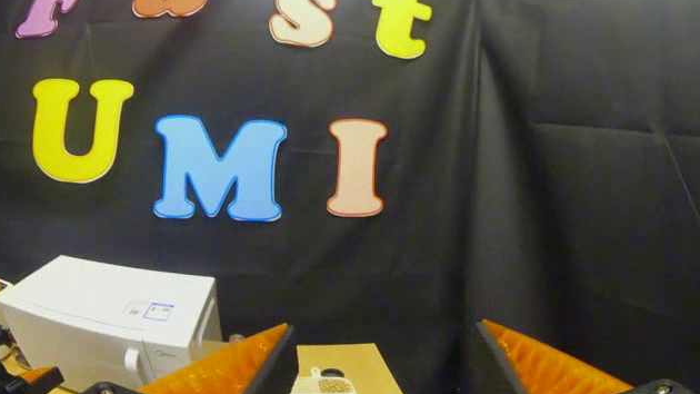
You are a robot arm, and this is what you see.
depth from camera for pixel column 391, row 228
Use millimetres. Answer in a sentence. Answer: That's 1045 mm.
Determine the distance from pixel column 241, row 119 to pixel column 539, row 85. Use millimetres. Tell me briefly. Answer: Close to 786 mm.
Give an estimate of the distance between pixel column 146, row 281 and pixel column 175, row 106. Use millimetres. Tell me briefly. Answer: About 512 mm.
Pixel column 146, row 281 or pixel column 539, row 85, farther from camera? Tell me briefly. Answer: pixel column 539, row 85
Compute the depth of pixel column 583, row 170 in camera coordinates. Use millimetres. Tell me briefly. Answer: 629 mm, roughly.
